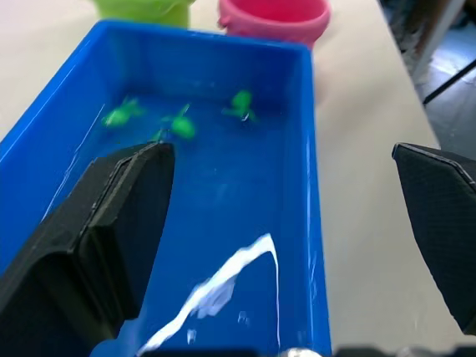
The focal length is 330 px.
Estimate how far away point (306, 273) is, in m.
0.168
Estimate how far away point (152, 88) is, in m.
0.301
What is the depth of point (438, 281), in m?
0.078
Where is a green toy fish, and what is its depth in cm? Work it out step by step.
Location: (118, 118)
Endpoints: (104, 124), (137, 103)
Span in pixels = √((137 - 104)² + (124 - 103)²) = 39 px
Physical span ≈ 3.5 cm
Distance from the camera = focal length · physical span / span in pixels = 330 · 3.5 / 39 = 29.6 cm
